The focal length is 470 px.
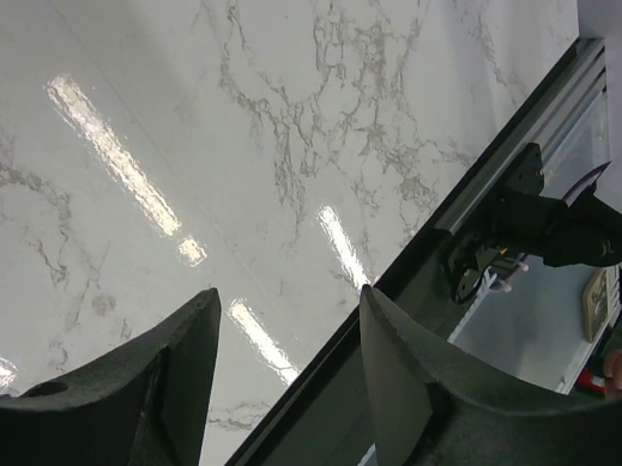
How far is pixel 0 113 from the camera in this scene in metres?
0.205

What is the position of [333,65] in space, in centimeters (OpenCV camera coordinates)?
(1.6, -11.7, 33.0)

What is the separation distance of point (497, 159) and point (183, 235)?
14.72 inches

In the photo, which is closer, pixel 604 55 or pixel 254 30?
pixel 254 30

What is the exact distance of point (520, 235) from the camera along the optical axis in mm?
493

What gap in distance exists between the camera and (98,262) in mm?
250

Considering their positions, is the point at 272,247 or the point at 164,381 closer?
the point at 164,381

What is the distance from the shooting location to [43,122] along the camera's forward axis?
0.714 ft

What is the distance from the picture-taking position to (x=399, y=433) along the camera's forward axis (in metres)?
0.096

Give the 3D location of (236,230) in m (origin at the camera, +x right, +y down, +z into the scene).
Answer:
(-0.049, -0.001, 0.307)

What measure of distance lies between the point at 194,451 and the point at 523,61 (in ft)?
1.719

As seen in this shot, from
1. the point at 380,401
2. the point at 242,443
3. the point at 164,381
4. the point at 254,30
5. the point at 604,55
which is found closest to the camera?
the point at 164,381

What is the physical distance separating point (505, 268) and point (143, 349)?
0.553 m

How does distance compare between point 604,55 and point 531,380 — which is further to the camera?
point 531,380

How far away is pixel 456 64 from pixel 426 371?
40.1 cm

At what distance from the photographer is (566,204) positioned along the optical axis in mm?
482

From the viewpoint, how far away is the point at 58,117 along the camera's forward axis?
0.221m

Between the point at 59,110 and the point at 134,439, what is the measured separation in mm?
199

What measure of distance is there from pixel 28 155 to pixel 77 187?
0.027 metres

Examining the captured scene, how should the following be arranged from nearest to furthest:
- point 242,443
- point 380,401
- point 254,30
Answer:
1. point 380,401
2. point 254,30
3. point 242,443

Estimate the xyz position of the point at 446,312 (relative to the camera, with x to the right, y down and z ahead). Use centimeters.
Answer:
(14.5, 8.5, 50.9)

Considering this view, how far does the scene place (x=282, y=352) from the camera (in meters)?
0.361

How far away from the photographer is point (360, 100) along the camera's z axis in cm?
35.6
